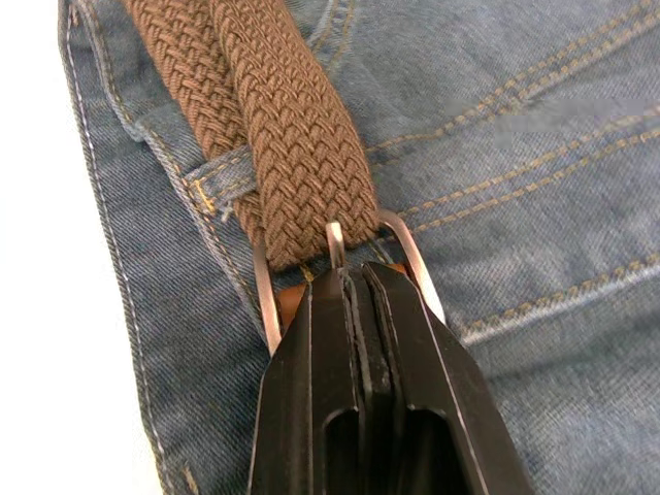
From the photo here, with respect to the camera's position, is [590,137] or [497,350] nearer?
[497,350]

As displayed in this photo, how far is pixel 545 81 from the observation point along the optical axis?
0.140 meters

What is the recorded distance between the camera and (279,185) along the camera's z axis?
0.321 feet

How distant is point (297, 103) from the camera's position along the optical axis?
0.105 metres

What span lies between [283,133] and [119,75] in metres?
0.085

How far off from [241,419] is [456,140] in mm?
104

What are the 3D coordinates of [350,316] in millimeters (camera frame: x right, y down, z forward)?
(4, 12, 72)

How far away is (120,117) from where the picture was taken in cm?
14.3

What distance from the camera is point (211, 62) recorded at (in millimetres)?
114

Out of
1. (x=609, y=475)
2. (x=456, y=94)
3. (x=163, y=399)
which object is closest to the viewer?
(x=609, y=475)

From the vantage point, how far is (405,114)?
13.9cm

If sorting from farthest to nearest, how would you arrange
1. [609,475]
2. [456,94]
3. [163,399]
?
1. [456,94]
2. [163,399]
3. [609,475]

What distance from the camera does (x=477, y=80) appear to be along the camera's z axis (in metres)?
0.144

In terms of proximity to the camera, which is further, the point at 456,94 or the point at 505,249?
the point at 456,94

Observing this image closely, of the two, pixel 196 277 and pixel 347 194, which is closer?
pixel 347 194

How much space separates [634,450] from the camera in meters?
0.087

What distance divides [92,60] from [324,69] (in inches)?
3.42

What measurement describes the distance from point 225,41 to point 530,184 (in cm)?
9.5

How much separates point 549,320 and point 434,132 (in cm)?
6.8

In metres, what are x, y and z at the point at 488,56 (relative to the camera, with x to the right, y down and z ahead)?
(0.060, -0.071, 0.150)

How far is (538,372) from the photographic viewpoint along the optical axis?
9.8cm

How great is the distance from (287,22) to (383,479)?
0.120m

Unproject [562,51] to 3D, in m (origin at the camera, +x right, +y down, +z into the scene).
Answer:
(0.086, -0.072, 0.146)
